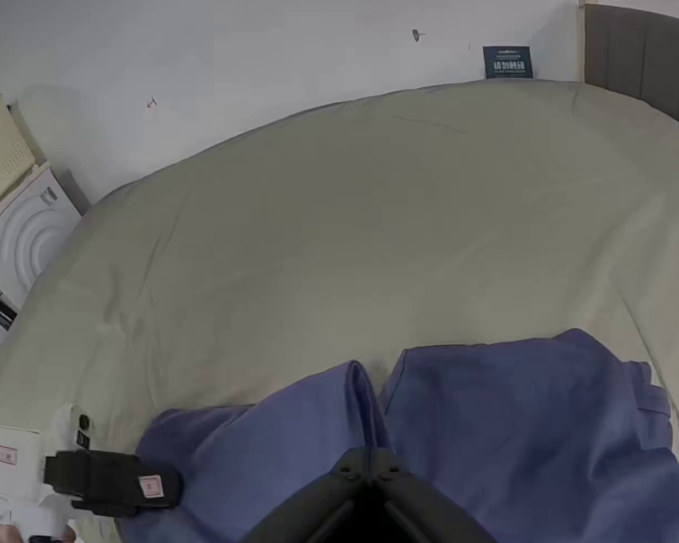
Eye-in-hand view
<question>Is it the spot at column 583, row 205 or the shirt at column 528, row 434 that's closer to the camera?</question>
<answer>Out of the spot at column 583, row 205 and the shirt at column 528, row 434, closest to the camera is the shirt at column 528, row 434.</answer>
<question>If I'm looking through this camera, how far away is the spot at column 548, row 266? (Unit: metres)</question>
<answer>The range from the camera to the spot at column 548, row 266 is 0.258 m.</answer>
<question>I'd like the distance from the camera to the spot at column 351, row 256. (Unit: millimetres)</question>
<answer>Looking through the camera, the spot at column 351, row 256 is about 344 mm away.</answer>
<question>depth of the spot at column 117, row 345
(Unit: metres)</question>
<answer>The z-distance from the camera to the spot at column 117, row 345 is 0.366 m.</answer>
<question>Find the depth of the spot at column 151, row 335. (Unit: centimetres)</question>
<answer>The spot at column 151, row 335 lies at roughly 35.5 cm from the camera.</answer>
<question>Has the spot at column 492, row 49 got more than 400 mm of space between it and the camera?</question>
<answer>yes</answer>
